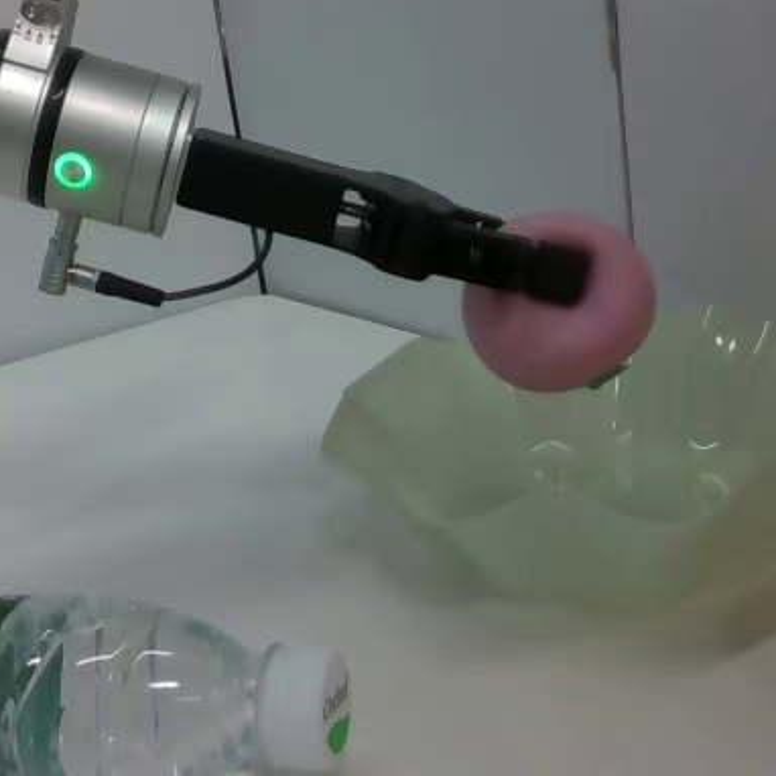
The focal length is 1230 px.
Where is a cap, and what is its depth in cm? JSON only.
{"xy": [305, 679], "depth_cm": 33.8}
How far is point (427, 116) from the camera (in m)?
0.718
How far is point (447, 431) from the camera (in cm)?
54.7
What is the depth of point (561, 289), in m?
0.415
